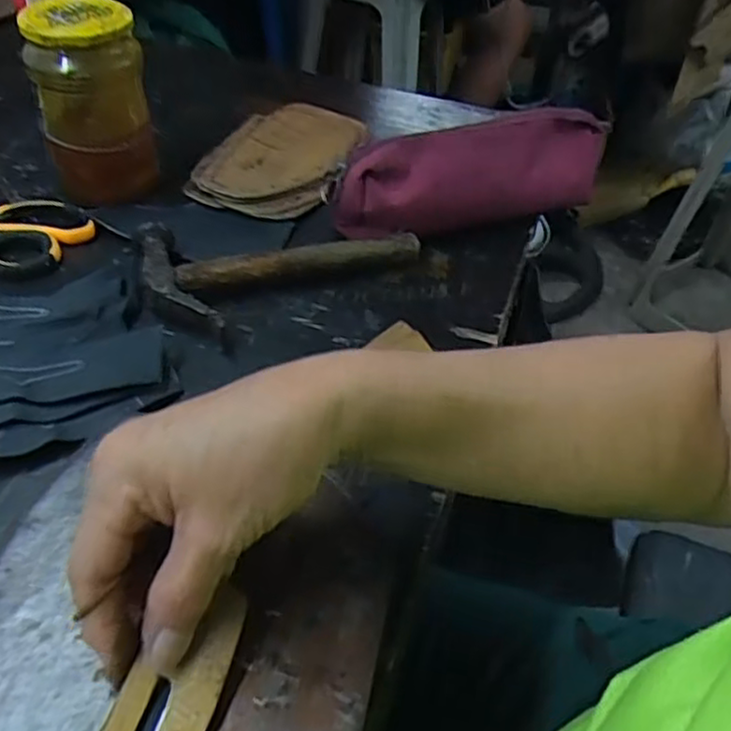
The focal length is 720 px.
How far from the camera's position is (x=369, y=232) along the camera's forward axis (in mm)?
518

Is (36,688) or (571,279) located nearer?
(36,688)

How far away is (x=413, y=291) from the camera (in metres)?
0.492

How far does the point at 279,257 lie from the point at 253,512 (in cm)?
25.3

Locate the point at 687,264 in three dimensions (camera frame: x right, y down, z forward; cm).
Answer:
(75.3, -23.6, 167.1)

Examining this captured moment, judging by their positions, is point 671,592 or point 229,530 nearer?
point 229,530

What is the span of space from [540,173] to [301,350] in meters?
0.243

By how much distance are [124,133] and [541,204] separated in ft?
1.043

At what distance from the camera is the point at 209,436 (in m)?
0.253

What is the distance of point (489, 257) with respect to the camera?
0.524 metres

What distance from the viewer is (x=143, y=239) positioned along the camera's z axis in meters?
0.489

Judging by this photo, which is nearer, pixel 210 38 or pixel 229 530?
pixel 229 530

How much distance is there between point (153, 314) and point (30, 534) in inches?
6.91

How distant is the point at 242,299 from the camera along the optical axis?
470mm

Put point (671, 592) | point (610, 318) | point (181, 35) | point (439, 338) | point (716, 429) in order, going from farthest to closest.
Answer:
1. point (181, 35)
2. point (610, 318)
3. point (671, 592)
4. point (439, 338)
5. point (716, 429)

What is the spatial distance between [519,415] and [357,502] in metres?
0.104

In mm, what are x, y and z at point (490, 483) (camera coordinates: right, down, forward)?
(55, 52, 315)

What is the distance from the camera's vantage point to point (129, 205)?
1.794 feet

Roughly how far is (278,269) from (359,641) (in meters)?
0.260

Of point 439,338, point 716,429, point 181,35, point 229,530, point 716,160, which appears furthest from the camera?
point 181,35

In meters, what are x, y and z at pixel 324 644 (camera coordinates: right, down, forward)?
(-0.017, 0.113, 0.292)

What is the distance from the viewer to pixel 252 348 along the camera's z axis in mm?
446

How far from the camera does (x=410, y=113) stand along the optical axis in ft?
2.263
